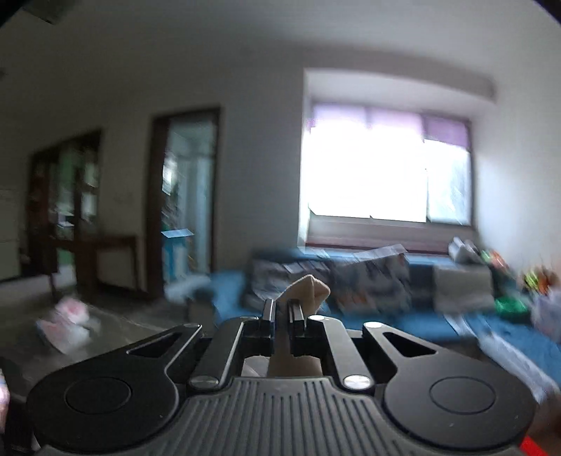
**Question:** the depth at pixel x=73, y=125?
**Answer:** 2.6 m

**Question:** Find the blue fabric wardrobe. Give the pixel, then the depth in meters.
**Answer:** I can't see the blue fabric wardrobe here.

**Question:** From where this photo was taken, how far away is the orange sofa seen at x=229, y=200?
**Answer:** This image doesn't seem to have an orange sofa in it.

